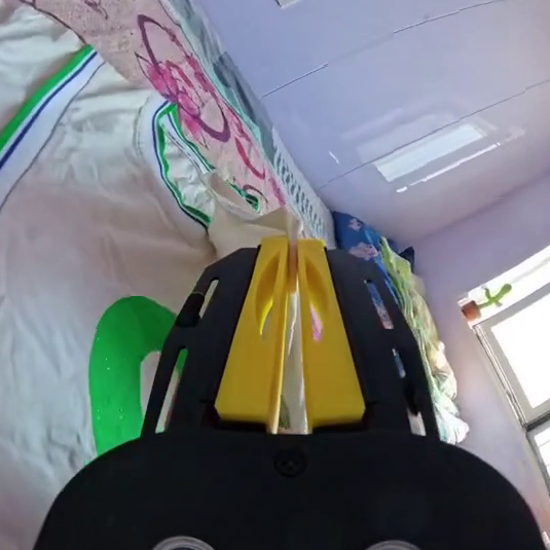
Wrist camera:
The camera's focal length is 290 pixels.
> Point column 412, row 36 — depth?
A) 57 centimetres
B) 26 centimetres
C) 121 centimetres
C
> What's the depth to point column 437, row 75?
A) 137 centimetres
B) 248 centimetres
A
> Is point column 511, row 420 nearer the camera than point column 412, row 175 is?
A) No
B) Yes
B
